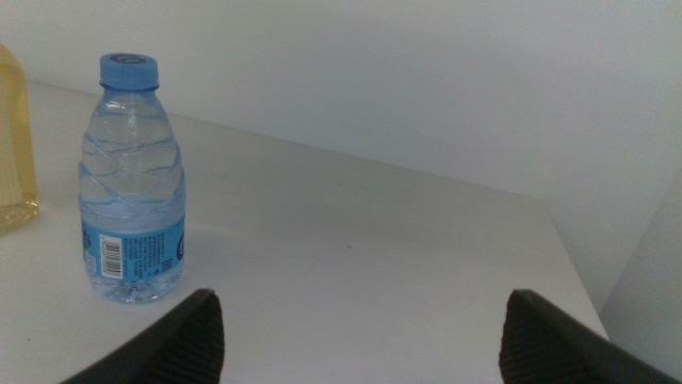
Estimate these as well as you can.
**Question:** Suppose a camera move to centre the bottle at [131, 174] is too small. Which side of centre will the bottle at [131, 174] still be on, left or right?
**Answer:** left

**Question:** Tapping the bottle at [131, 174] on its right edge sends it which way, away from the centre or toward the centre of the image?
**Answer:** away from the centre

